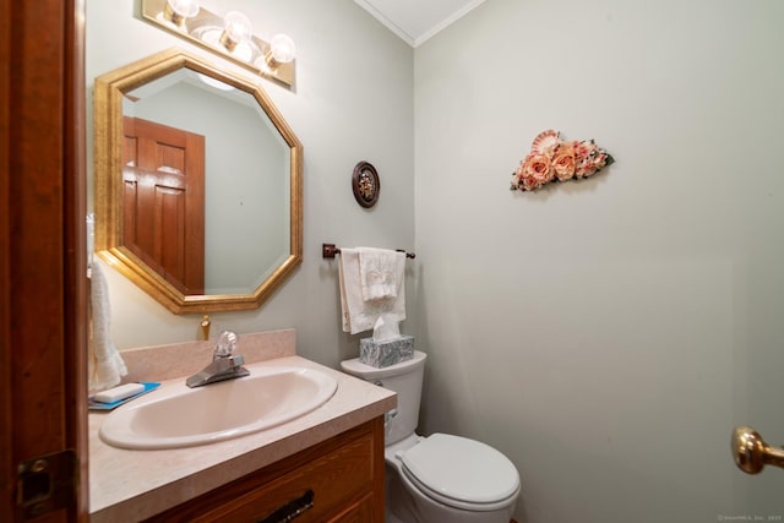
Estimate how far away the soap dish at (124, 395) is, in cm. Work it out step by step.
Opposite edges: (88, 408), (160, 382)
True span ~ 18.3 cm
Span in pixels = sqrt((160 - 88)**2 + (408 - 382)**2) = 77 px
Focal length ~ 310 px
Depth = focal length * true span / span in pixels = 310 * 18.3 / 77 = 73.7 cm
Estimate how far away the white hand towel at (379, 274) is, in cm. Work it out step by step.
Opposite edges: (377, 248), (377, 300)
True span ~ 24.4 cm
Span in pixels = 300 - 248 = 52 px
Depth = focal length * true span / span in pixels = 310 * 24.4 / 52 = 145.5 cm
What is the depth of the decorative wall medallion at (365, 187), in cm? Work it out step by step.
Opposite edges: (366, 161), (365, 209)
True span ~ 23.4 cm
Span in pixels = sqrt((366 - 365)**2 + (209 - 161)**2) = 48 px
Depth = focal length * true span / span in pixels = 310 * 23.4 / 48 = 151.1 cm
